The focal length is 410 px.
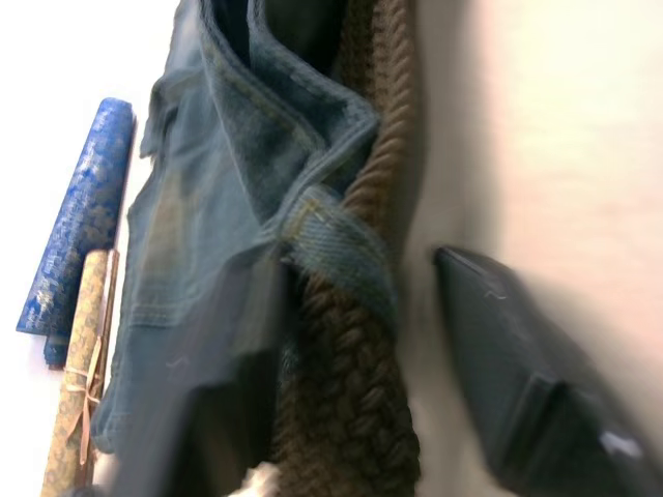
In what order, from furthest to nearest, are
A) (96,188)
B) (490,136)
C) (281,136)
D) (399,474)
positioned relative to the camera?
(96,188) > (281,136) > (490,136) > (399,474)

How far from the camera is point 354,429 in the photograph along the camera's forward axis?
7.0 cm

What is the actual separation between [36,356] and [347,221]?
611 mm

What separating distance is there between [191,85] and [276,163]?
0.208 metres

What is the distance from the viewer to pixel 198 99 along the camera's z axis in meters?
0.277

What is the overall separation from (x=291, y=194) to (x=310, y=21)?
0.060 meters

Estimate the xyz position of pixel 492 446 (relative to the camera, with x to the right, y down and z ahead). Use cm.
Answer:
(2.7, 3.2, 6.5)

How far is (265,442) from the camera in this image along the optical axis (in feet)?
0.214

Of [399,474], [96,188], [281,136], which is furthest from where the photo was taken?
[96,188]

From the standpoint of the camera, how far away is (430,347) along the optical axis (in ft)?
0.287

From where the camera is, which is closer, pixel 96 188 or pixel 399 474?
pixel 399 474

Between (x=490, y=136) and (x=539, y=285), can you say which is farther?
(x=490, y=136)

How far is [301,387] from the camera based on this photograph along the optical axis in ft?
0.255

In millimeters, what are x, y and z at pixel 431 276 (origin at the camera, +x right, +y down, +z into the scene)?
(23, 7, 91)

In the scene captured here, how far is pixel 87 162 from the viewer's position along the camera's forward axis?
59.1cm

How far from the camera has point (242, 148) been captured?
0.401 ft

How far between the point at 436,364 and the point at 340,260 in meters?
0.031

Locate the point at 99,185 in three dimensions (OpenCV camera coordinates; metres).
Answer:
(-0.329, -0.088, 0.585)

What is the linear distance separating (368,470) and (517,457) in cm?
2.4

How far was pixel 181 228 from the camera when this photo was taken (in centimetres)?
25.9

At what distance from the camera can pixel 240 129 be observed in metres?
0.122

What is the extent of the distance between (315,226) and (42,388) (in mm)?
603

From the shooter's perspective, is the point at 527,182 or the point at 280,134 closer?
the point at 527,182
